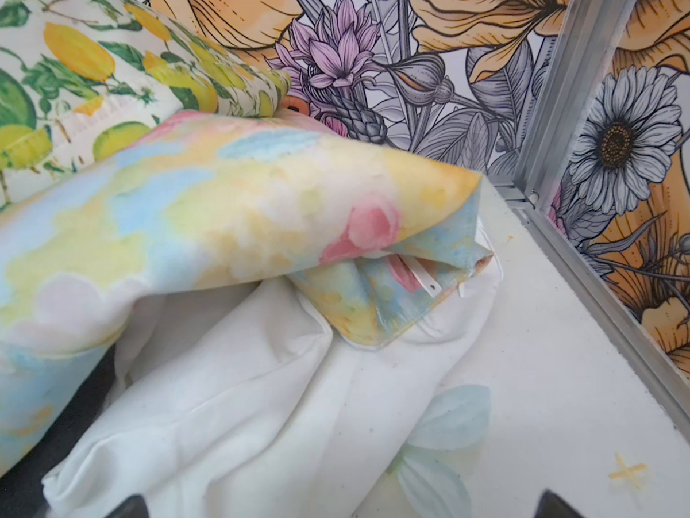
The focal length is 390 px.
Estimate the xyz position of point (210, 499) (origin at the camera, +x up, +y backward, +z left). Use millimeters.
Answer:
(-88, -142, 52)

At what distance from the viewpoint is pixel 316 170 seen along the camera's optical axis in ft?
0.36

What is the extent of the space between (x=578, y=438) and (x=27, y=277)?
0.840 feet

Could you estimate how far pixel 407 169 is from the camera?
122mm

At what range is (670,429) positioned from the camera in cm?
21.8

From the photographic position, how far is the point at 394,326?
20.2 centimetres

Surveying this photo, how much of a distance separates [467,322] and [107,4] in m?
0.23

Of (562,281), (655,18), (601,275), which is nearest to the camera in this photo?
(562,281)

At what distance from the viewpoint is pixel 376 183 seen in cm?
11.7

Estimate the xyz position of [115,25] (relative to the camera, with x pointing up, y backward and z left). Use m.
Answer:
(0.093, -0.174, 0.099)

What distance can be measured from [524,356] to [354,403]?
142 mm

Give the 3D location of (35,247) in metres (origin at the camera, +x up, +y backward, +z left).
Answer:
(0.002, -0.088, 0.071)

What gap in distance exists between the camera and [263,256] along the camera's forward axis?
105 mm

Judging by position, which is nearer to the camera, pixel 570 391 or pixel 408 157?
pixel 408 157

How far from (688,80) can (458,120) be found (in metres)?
0.19

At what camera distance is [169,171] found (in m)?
0.10

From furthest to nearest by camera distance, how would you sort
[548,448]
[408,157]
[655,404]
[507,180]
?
[507,180] > [655,404] > [548,448] > [408,157]

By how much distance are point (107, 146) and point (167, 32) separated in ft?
0.29

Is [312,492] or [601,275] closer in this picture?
[312,492]

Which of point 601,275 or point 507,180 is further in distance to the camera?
point 507,180

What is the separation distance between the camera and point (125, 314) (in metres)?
0.09

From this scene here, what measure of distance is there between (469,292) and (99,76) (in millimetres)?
215

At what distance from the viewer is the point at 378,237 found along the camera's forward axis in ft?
0.41
